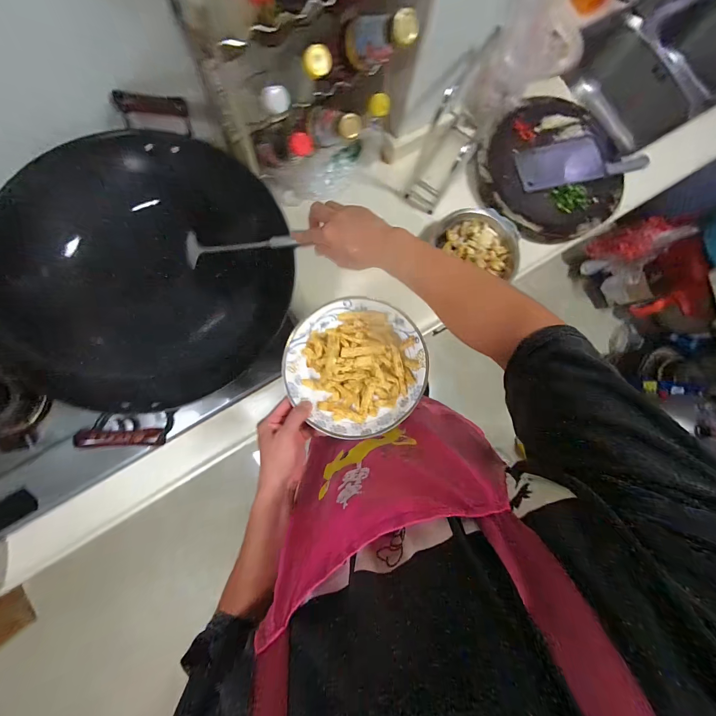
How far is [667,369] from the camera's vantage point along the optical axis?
1.246 meters

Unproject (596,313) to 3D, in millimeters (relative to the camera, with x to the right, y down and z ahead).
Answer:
(1303, -241, 1650)

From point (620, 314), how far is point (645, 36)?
1120mm

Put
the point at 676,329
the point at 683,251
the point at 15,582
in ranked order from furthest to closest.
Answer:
the point at 676,329 > the point at 683,251 > the point at 15,582

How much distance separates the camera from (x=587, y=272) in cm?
155.4

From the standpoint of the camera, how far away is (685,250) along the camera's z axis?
51.62 inches

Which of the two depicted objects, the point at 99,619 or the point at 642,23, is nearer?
the point at 642,23

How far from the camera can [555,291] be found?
1703 mm

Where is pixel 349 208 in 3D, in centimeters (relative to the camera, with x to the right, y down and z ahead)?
(-1.1, -20.2, 40.8)

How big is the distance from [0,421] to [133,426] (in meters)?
0.221

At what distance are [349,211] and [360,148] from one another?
42.1cm

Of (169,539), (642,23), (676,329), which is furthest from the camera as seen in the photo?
(169,539)

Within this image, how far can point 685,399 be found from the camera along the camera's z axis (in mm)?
1021

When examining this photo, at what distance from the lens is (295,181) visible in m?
0.679

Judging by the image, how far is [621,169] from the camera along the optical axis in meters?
0.739

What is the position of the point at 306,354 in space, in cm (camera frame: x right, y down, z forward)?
(-8.2, -0.5, 48.4)

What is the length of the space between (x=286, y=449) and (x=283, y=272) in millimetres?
404

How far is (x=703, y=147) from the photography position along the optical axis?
109.5 cm

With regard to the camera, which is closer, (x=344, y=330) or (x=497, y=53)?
(x=344, y=330)

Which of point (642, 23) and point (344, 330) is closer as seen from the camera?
point (344, 330)

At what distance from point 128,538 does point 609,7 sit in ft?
9.642

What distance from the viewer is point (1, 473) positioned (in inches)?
23.47

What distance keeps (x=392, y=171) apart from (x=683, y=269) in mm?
1499
